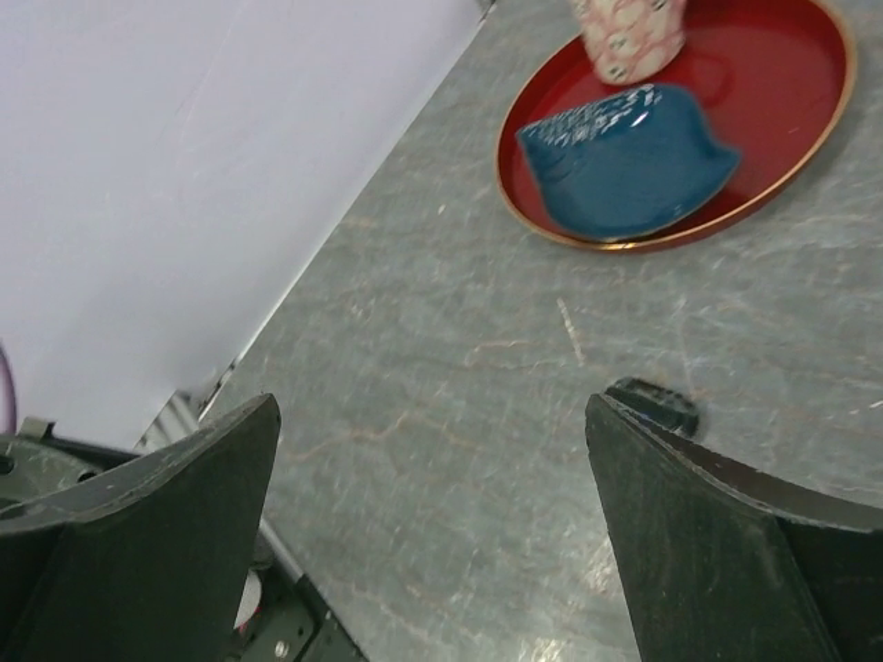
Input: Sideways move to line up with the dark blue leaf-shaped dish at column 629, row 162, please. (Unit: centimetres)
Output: Right 17.3 centimetres.
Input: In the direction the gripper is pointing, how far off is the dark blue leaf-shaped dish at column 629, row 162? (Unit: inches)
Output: Approx. 13.3 inches.
